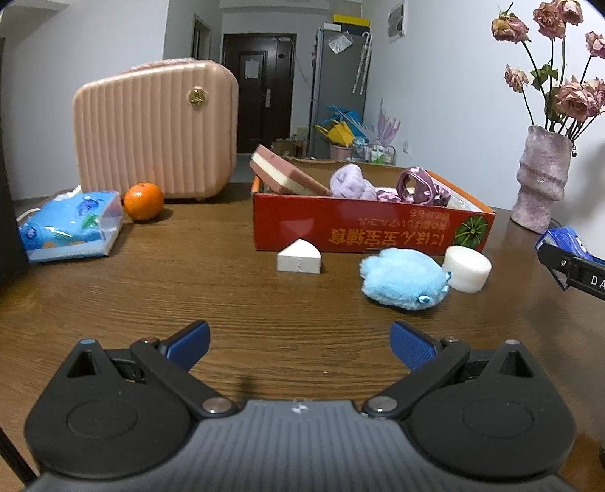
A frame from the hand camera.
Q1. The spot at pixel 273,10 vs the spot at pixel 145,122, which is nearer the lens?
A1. The spot at pixel 145,122.

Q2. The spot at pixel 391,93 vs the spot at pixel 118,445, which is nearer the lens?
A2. The spot at pixel 118,445.

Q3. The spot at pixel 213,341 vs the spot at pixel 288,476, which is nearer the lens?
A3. The spot at pixel 288,476.

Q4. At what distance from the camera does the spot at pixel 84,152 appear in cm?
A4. About 37.4 cm.

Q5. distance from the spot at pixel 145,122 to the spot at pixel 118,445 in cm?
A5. About 47.0 cm.

